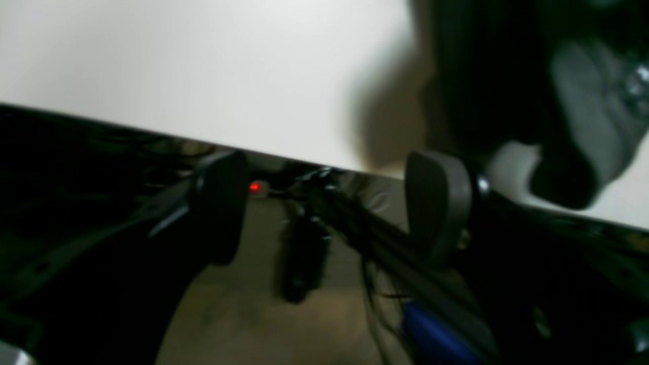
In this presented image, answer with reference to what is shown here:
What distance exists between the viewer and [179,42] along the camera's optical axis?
87 mm

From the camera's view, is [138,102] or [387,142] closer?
[138,102]

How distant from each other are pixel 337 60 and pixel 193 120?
2.25 inches

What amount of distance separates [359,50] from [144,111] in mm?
79

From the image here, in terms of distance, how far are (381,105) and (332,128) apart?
2.4 cm

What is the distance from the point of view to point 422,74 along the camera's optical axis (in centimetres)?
12.0

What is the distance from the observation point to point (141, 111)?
87mm

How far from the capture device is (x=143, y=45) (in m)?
0.084

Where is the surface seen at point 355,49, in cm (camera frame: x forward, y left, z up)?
(10.7, -1.0, 5.3)

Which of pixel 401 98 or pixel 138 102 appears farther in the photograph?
pixel 401 98

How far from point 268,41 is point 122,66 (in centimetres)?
4.6

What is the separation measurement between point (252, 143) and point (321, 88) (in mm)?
33

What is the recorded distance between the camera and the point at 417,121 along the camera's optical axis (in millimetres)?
123

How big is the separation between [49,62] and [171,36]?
0.034 metres

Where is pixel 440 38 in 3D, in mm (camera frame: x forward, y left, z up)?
(119, -48, 64)

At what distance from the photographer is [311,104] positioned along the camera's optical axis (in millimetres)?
105

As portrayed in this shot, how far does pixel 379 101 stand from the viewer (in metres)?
0.115

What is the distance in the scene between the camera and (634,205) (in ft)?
0.643

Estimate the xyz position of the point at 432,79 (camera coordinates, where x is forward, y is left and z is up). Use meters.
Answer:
(0.122, -0.045, 0.047)

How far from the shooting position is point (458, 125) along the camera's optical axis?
125 millimetres
